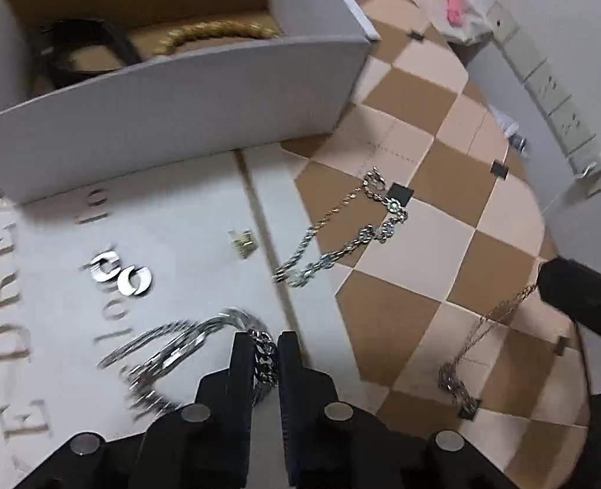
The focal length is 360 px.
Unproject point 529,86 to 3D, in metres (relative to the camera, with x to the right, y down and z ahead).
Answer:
(0.492, -0.328, 0.592)

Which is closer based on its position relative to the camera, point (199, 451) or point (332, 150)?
point (199, 451)

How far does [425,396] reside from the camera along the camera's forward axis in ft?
0.520

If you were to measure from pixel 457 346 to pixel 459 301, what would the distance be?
0.023 meters

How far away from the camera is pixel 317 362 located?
0.506 ft

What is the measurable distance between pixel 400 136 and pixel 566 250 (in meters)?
0.695

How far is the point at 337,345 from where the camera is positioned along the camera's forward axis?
0.158 m

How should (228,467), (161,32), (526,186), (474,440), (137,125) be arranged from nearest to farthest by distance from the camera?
(228,467) → (137,125) → (474,440) → (161,32) → (526,186)

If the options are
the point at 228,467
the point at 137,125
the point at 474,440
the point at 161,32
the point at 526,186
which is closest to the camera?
the point at 228,467

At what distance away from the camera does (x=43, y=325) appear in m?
0.133

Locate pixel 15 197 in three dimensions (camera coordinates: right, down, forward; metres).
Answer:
(-0.140, -0.024, 0.137)

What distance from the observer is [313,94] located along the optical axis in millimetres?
151

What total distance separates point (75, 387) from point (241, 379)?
9.2 cm

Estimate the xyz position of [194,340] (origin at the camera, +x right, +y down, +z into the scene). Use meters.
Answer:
(-0.045, 0.041, 0.147)

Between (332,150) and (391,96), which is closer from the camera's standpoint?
(332,150)

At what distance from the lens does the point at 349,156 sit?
0.188 m

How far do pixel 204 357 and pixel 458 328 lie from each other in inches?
4.98

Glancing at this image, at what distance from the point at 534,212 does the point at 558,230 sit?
60.6 centimetres

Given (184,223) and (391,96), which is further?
(391,96)

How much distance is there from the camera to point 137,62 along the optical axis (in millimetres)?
170

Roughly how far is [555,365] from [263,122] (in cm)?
22.5

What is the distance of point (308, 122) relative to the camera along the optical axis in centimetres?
17.3

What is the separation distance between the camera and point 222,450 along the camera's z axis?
7.1cm
